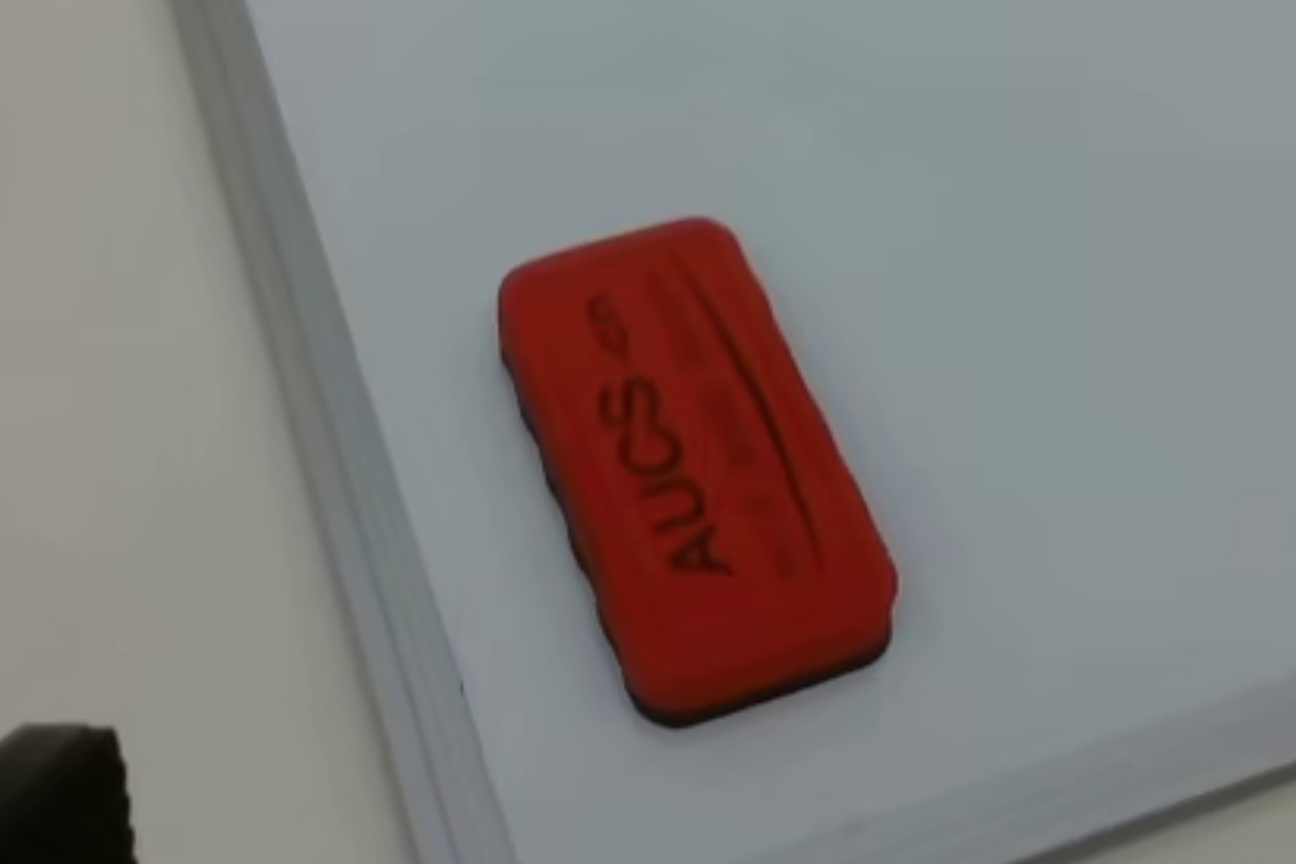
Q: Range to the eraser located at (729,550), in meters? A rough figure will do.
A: Close to 0.38 meters.
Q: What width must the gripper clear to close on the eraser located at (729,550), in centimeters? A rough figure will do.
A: Around 6 centimeters across.
